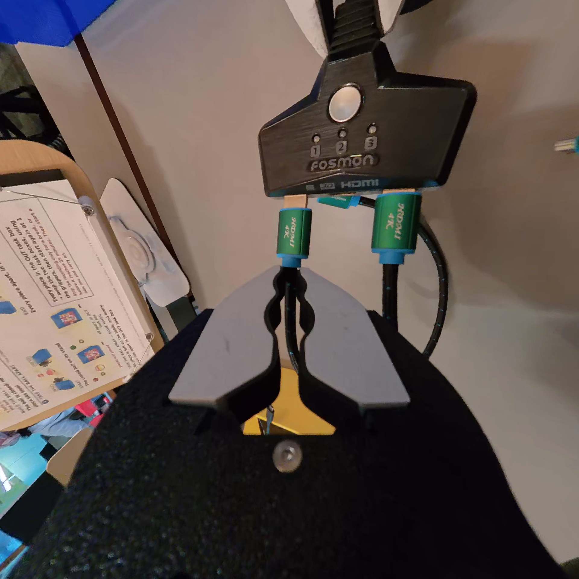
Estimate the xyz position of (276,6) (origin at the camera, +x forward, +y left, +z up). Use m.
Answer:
(0.194, 0.011, 0.226)

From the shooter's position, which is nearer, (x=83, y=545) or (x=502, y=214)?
(x=83, y=545)

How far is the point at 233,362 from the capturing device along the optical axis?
0.073 meters

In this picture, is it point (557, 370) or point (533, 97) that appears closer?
point (533, 97)

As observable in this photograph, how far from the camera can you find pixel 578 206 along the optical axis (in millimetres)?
165

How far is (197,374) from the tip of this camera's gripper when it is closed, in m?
0.085

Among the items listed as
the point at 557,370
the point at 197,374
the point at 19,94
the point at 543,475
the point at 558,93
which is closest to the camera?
the point at 197,374

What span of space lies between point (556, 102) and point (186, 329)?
0.809 feet

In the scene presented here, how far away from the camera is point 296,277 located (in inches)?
5.44

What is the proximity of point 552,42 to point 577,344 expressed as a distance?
21.6 centimetres

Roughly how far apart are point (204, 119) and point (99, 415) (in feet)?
7.108

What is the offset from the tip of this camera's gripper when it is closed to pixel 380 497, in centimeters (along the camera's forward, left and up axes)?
(-10.0, -1.7, -4.8)

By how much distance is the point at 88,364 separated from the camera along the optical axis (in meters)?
0.356

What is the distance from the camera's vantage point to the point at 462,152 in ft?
0.595

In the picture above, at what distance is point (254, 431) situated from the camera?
437 mm

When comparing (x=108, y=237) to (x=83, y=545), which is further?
(x=108, y=237)

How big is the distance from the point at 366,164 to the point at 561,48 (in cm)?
14.8

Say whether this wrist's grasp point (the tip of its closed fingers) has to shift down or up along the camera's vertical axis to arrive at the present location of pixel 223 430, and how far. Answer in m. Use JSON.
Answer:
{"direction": "down", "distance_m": 0.043}

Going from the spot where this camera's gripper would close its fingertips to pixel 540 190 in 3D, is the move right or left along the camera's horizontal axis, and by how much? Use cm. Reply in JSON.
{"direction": "right", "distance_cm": 17.6}

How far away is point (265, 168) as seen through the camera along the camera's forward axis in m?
0.136

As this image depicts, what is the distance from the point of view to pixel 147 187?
37.4 cm

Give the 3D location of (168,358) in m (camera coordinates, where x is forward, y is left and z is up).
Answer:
(0.075, 0.037, -0.021)

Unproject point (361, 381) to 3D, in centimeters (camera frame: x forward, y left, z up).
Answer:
(6.8, -2.0, -2.6)

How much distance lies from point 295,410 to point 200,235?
288mm

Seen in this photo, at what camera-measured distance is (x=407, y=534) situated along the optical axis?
4.0 cm

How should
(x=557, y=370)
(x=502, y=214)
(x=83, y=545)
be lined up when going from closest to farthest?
(x=83, y=545) → (x=502, y=214) → (x=557, y=370)

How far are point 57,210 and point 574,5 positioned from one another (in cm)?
45.1
